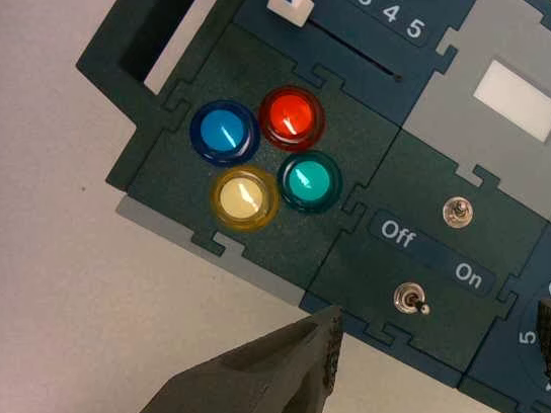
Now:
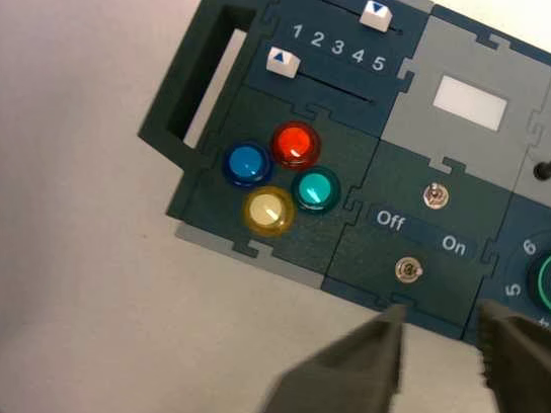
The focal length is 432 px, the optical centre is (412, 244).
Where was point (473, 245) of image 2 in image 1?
[491, 278]
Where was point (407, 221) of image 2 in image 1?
[418, 237]
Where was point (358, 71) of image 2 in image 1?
[387, 33]
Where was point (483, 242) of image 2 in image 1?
[504, 276]
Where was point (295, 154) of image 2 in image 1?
[290, 130]
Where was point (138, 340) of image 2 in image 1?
[63, 315]
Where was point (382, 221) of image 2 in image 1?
[387, 233]
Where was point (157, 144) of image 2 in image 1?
[103, 83]
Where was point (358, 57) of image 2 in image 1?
[390, 14]
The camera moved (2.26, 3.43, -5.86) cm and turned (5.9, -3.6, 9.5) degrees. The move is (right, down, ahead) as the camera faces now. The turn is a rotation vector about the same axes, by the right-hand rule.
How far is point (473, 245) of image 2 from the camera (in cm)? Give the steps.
Same point in image 1: (491, 278)
Lens distortion: small
With the camera's turn undone = (491, 278) rotated by (-5.9, 3.6, -9.5) degrees = (529, 308)
Disparity in y = 308 - 245 = 63 px
Pixels from centre = 308 - 244 = 64 px
Depth = (focal length * move down - pixels from centre * move ahead) / disparity = (432 * 3.43 - 64 * (-5.86)) / 63 = (1481.76 - (-375.04)) / 63 = 1856.8 / 63 = 29.5 cm
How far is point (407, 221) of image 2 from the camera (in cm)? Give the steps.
Same point in image 1: (418, 237)
Lens distortion: small
With the camera's turn undone = (418, 237) rotated by (-5.9, 3.6, -9.5) degrees = (448, 278)
Disparity in y = 278 - 221 = 57 px
Pixels from centre = 278 - 244 = 34 px
Depth = (focal length * move down - pixels from centre * move ahead) / disparity = (432 * 3.43 - 34 * (-5.86)) / 57 = (1481.76 - (-199.24)) / 57 = 1681 / 57 = 29.5 cm
